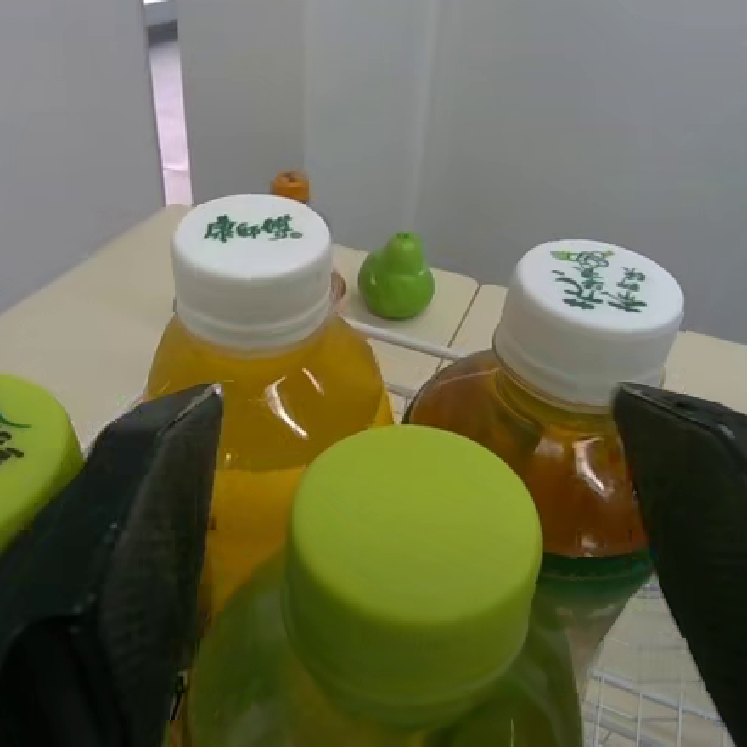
Q: In a y-up frame laid over the photo, is the y component of the offset vector from the yellow bottle near (255,330) toward the lime-capped bottle near (391,632) positive or negative?
A: negative
Q: A graduated filter darkens the photo progressively toward its top edge. Which of the yellow bottle near (255,330) or the lime-capped bottle near (391,632) gets darkened more?
A: the yellow bottle
Q: Seen from the camera, does reaching the white cap near (591,309) from its right put the hand between the yellow bottle near (255,330) and the white cap near (591,309)?
A: no
Q: If this scene were split into depth-ordered layers for compositing, would the layer for the yellow bottle near (255,330) sit above the layer for the lime-capped bottle near (391,632)?
A: no
Q: A lid slides in horizontally and hides the lime-capped bottle near (391,632) only after hiding the white cap near (591,309). From which side of the image does it enter: left or right?
A: right
Q: If the yellow bottle near (255,330) were in the middle of the frame, which direction, right or left, would the camera turn to put the lime-capped bottle near (391,632) there instead?
A: right
